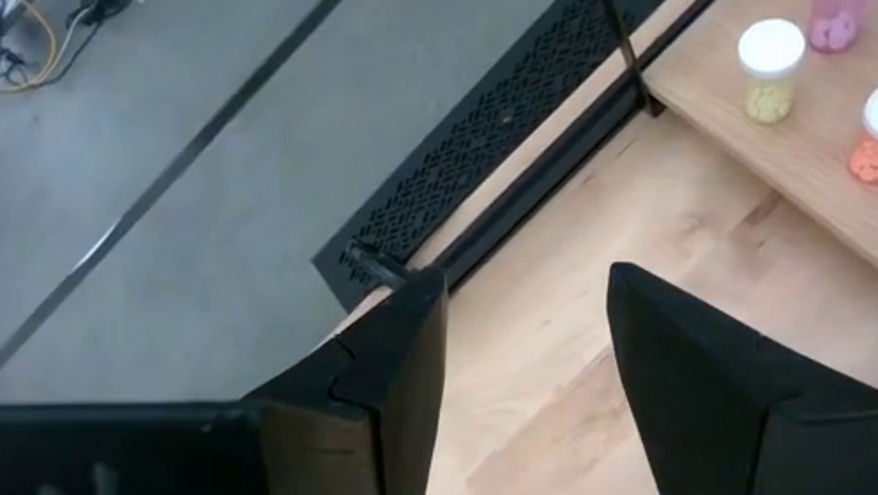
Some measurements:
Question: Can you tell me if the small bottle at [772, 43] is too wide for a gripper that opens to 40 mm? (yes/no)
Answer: no

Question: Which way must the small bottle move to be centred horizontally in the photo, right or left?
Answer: left

